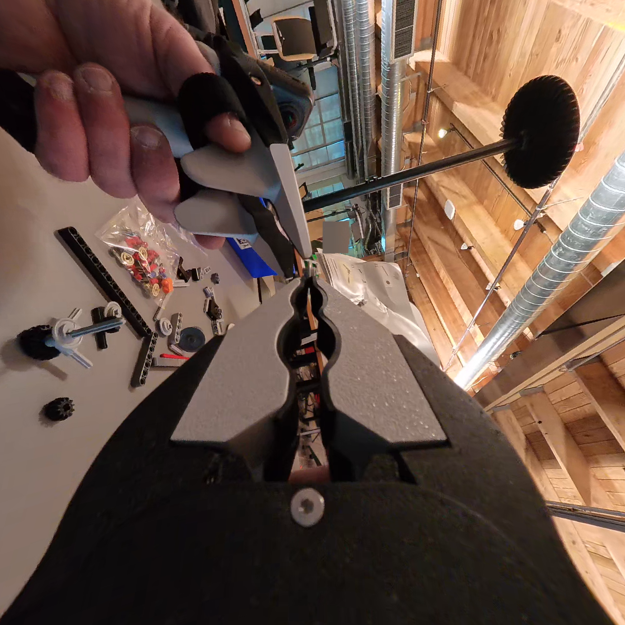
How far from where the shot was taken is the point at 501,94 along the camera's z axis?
131.14 inches

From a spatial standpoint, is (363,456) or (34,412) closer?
(363,456)

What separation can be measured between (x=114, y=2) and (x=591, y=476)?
5366 millimetres

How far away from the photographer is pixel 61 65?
0.14 meters

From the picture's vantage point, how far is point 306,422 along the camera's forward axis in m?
4.05

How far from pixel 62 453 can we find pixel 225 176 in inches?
7.32

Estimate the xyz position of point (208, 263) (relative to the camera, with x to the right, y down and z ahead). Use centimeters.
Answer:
(-16.5, -7.8, 45.8)

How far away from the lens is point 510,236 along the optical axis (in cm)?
390.6

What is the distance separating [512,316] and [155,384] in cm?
351.8

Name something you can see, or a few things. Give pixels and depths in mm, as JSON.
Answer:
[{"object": "long black beam", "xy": [104, 280], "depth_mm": 226}, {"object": "toothed disc", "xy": [541, 131], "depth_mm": 1109}, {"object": "small black gear", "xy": [58, 408], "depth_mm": 166}]

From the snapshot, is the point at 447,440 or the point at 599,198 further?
the point at 599,198

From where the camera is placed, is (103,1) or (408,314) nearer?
(103,1)

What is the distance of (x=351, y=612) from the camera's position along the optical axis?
0.04m

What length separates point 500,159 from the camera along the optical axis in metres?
3.28

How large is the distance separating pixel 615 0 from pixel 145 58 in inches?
121.62

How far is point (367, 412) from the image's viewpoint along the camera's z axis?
7.1cm

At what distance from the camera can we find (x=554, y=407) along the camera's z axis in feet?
13.05

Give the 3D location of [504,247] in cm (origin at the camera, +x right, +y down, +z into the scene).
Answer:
(259.5, -87.5, 388.9)
